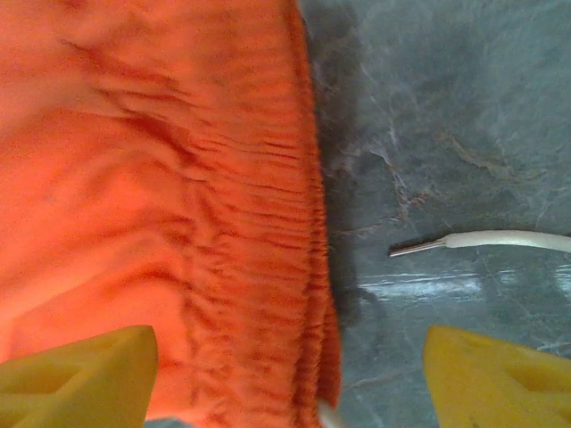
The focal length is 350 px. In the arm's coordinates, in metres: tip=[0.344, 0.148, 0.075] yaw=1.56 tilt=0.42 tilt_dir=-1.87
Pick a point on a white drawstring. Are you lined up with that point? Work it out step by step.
White drawstring: at (558, 242)
Spot straight below the gripper: (318, 297)
Gap right in the picture ≈ 0.067 m
Gap up in the picture ≈ 0.021 m
Picture right, in the arm's axes = (cos(yaw), sin(yaw)) = (cos(1.56), sin(1.56)) = (0.011, 1.000)
Picture up, in the arm's axes = (-sin(yaw), cos(yaw)) = (-1.000, 0.011)
Move = gap right * picture right + gap up * picture up = 0.067 * (0.011, 1.000) + 0.021 * (-1.000, 0.011) = (-0.020, 0.067) m
Target = tip + move = (0.344, 0.148) + (-0.020, 0.067) = (0.324, 0.215) m
Distance to move = sqrt((-0.020)^2 + 0.067^2) = 0.070 m
Lined up (within 0.02 m)? 0.070 >= 0.02, so no
